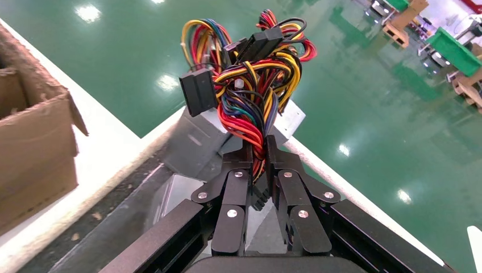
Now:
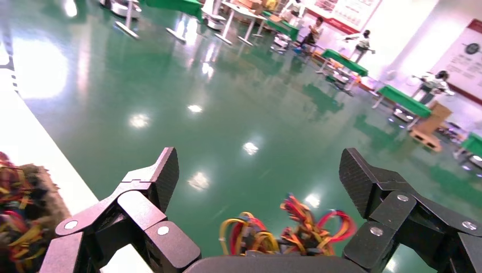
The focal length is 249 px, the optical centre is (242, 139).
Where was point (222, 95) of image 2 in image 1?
out of view
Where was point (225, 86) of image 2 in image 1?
out of view
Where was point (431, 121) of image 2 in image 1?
[406, 15]
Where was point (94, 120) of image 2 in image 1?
[29, 3]
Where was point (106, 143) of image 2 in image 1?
[52, 31]
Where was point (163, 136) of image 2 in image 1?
[120, 25]
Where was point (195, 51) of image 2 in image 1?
out of view
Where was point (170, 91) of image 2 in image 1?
out of view
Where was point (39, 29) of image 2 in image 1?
out of view
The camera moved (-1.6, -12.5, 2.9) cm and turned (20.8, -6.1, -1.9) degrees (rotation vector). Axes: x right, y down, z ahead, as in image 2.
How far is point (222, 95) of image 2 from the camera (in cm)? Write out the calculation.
In image 1: out of view, so can't triangulate
Depth ~ 307.0 cm
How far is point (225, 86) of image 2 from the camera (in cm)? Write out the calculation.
In image 1: out of view, so can't triangulate
Depth ~ 331.4 cm
